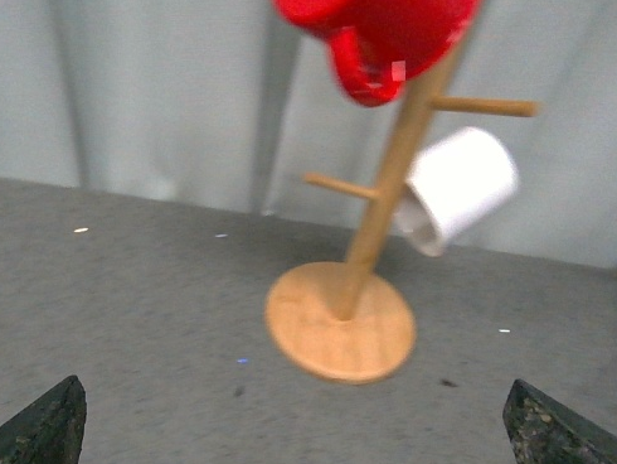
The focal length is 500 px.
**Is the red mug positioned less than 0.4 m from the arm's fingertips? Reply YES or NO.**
YES

